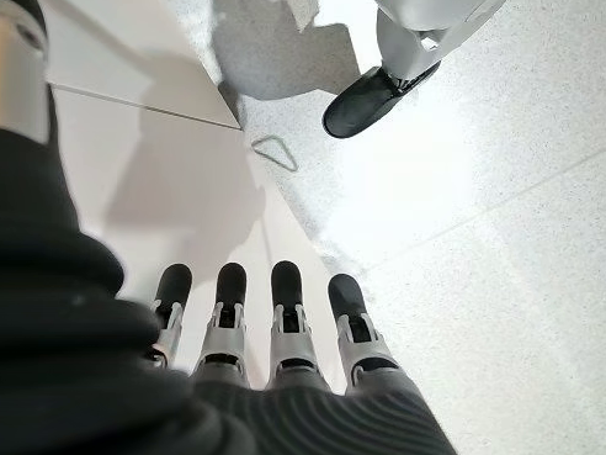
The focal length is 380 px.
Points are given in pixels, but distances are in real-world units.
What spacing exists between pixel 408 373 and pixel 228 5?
2.124 feet

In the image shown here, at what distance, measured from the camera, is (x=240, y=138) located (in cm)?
49.5

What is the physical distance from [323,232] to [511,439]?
0.419 meters

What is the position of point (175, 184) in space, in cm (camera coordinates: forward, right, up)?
(22.2, -7.6, 2.6)

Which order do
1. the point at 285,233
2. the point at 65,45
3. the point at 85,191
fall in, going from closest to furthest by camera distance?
the point at 85,191 < the point at 65,45 < the point at 285,233

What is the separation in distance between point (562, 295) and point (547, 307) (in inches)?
1.07

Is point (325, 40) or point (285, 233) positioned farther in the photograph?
point (325, 40)

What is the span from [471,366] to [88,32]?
680 millimetres

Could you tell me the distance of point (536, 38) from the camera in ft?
1.917

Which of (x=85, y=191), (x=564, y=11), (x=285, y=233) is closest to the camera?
(x=85, y=191)

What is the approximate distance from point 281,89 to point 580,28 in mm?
413

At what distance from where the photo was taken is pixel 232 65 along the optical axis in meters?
0.596

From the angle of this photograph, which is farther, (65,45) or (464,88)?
(464,88)

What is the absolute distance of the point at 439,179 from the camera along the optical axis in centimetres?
62.6

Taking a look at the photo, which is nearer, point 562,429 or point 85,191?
point 85,191

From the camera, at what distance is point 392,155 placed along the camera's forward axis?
620 mm

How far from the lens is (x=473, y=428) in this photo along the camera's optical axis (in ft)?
2.221

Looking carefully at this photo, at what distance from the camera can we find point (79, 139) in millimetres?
150

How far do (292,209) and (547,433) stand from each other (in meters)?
0.508

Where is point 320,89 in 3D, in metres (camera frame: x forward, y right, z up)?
(0.603, 0.028, 0.218)

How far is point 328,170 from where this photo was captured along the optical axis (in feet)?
2.047

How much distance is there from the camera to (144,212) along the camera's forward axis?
17.1 cm

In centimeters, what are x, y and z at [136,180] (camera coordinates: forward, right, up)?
(17.8, -8.1, 2.3)
